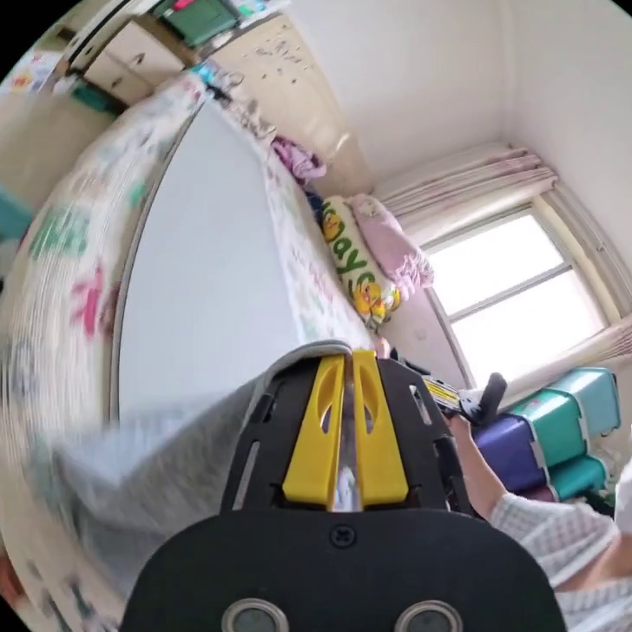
Prompt: How far away does point (428, 336) sit from the point where this was shot?
Response: 6.6 feet

Prompt: What distance is point (523, 486) from the camera at?
Response: 2.8 feet

Prompt: Point (563, 342) is how far from point (486, 175)?
Response: 6.4 feet

